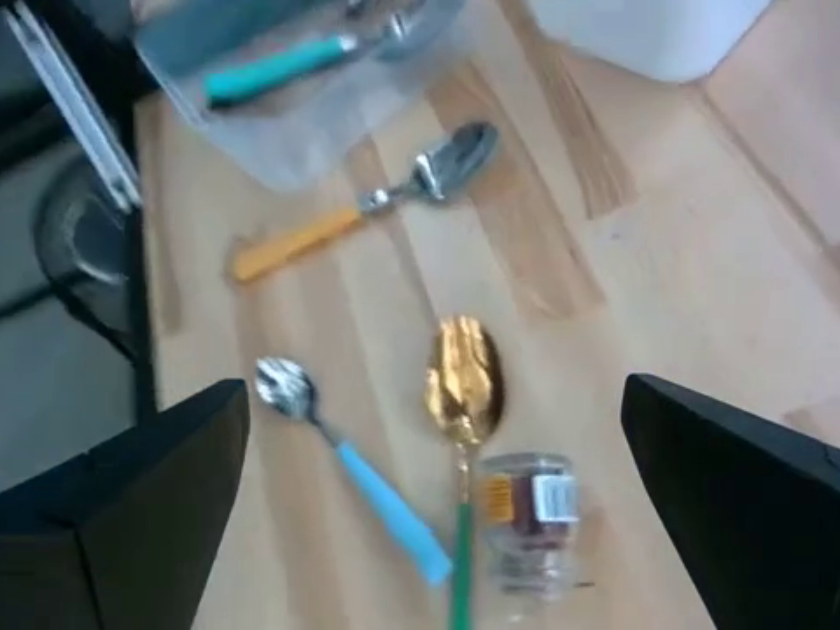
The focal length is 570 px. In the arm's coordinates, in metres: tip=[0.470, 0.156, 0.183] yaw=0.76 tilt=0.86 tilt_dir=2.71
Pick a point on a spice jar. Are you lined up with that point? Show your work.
Spice jar: at (529, 483)
Spot straight below the gripper: (564, 493)
Error right in the picture ~ -0.012 m
Error up in the picture ~ 0.003 m
Picture right, in the arm's axes = (cos(yaw), sin(yaw)) = (cos(0.76), sin(0.76)) = (0.725, 0.689)
Picture up, in the arm's axes = (-sin(yaw), cos(yaw)) = (-0.689, 0.725)
Move = error right * picture right + error up * picture up = -0.012 * (0.725, 0.689) + 0.003 * (-0.689, 0.725) = (-0.011, -0.006) m
Goal = tip + move = (0.470, 0.156) + (-0.011, -0.006) = (0.459, 0.150) m
Length of the move = sqrt((-0.011)**2 + (-0.006)**2) = 0.013 m
Lined up (within 0.02 m)? 0.013 < 0.02, so yes
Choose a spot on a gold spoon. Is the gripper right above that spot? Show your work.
Gold spoon: at (462, 373)
Spot straight below the gripper: (564, 493)
Error right in the picture ~ -0.043 m
Error up in the picture ~ 0.058 m
Picture right, in the arm's axes = (cos(yaw), sin(yaw)) = (cos(0.76), sin(0.76)) = (0.725, 0.689)
Picture up, in the arm's axes = (-sin(yaw), cos(yaw)) = (-0.689, 0.725)
Move = error right * picture right + error up * picture up = -0.043 * (0.725, 0.689) + 0.058 * (-0.689, 0.725) = (-0.071, 0.012) m
Goal = tip + move = (0.470, 0.156) + (-0.071, 0.012) = (0.399, 0.168) m
Length of the move = sqrt((-0.071)**2 + 0.012**2) = 0.072 m
Lined up (within 0.02 m)? 0.072 >= 0.02, so no
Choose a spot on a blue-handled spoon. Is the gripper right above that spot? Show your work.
Blue-handled spoon: at (287, 392)
Spot straight below the gripper: (564, 493)
Error right in the picture ~ -0.147 m
Error up in the picture ~ 0.061 m
Picture right, in the arm's axes = (cos(yaw), sin(yaw)) = (cos(0.76), sin(0.76)) = (0.725, 0.689)
Picture up, in the arm's axes = (-sin(yaw), cos(yaw)) = (-0.689, 0.725)
Move = error right * picture right + error up * picture up = -0.147 * (0.725, 0.689) + 0.061 * (-0.689, 0.725) = (-0.149, -0.057) m
Goal = tip + move = (0.470, 0.156) + (-0.149, -0.057) = (0.321, 0.099) m
Length of the move = sqrt((-0.149)**2 + (-0.057)**2) = 0.160 m
Lined up (within 0.02 m)? 0.160 >= 0.02, so no
